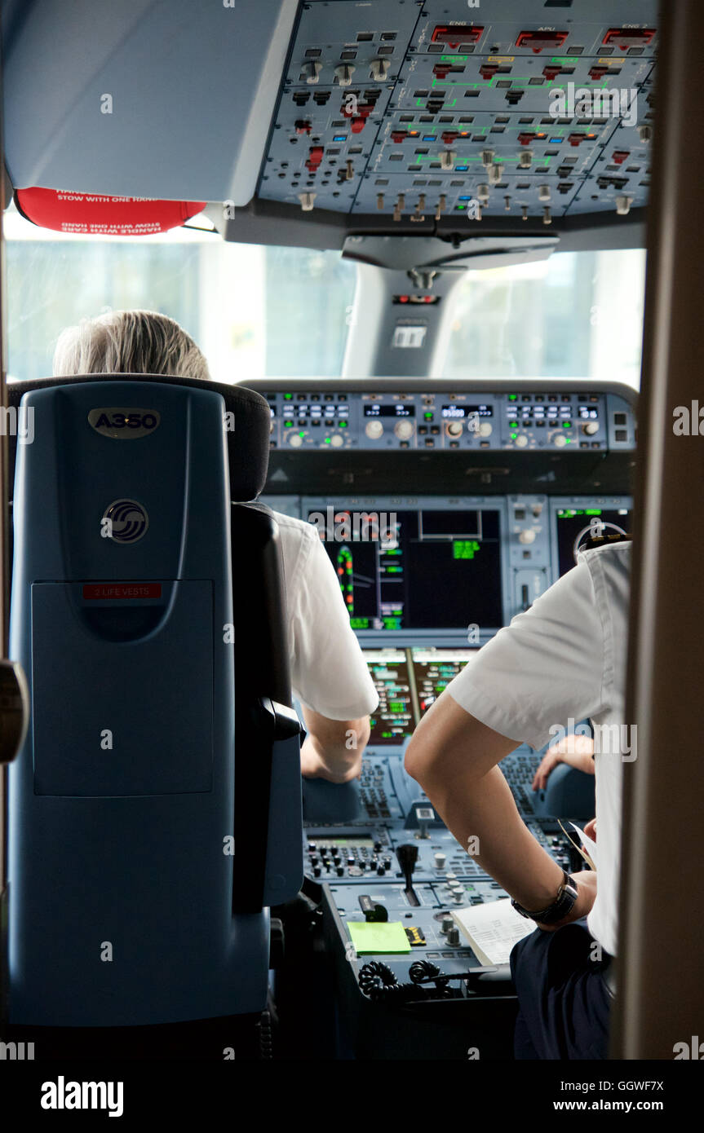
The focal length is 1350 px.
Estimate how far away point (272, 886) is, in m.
1.854
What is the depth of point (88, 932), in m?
1.718
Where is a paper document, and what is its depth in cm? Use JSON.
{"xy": [493, 929], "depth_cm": 232.9}
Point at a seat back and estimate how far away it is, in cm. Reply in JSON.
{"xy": [148, 706], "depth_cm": 172.1}
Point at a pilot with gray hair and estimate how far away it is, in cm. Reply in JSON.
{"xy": [302, 552], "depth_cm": 218.9}
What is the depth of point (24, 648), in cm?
170.8
